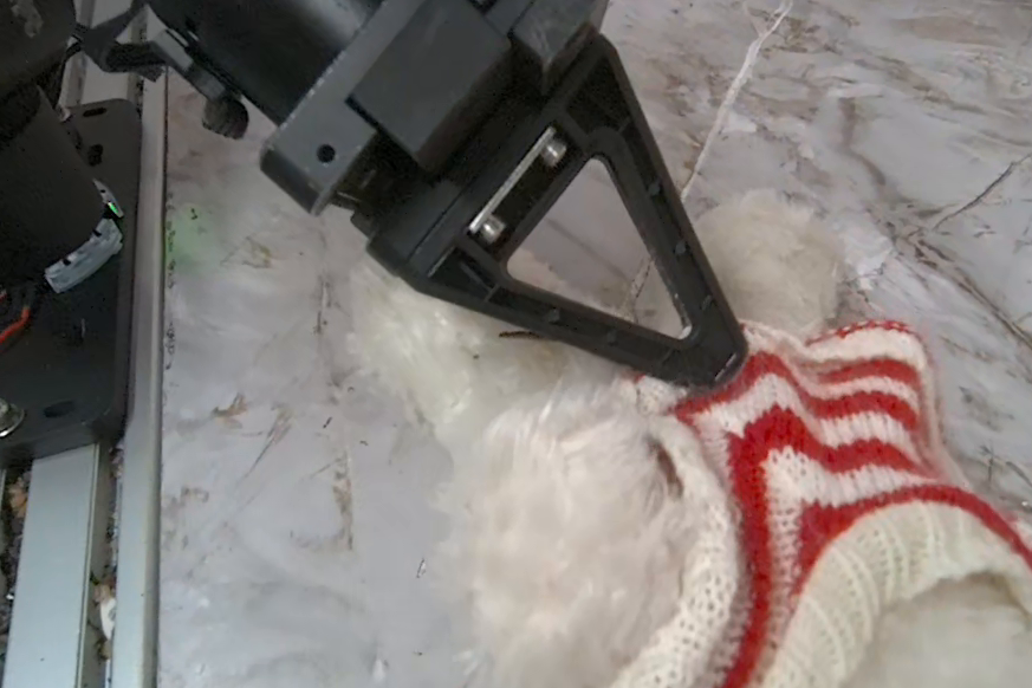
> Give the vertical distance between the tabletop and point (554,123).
140 millimetres
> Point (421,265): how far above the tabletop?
122 millimetres
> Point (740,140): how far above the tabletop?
0 millimetres
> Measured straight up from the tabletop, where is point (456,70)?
162 millimetres
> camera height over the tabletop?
239 millimetres
